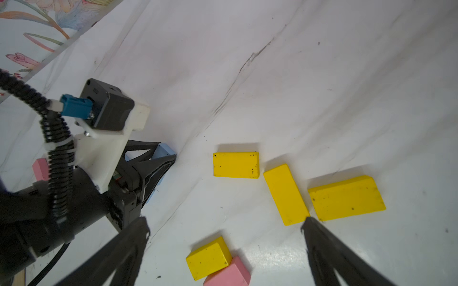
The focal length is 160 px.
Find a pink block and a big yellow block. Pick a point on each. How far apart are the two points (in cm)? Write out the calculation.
Pink block: pixel (234, 275), depth ≈ 20.3 cm
Big yellow block: pixel (212, 257), depth ≈ 21.6 cm
Offset in the image plane ≈ 3.2 cm
Depth offset = 21.6 - 20.3 = 1.3 cm
Straight-line distance = √(offset in the image plane² + depth offset²) = √(3.2² + 1.3²) = 3.5 cm
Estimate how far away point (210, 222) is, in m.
0.235
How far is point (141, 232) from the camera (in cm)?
9.1
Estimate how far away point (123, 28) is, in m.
0.317
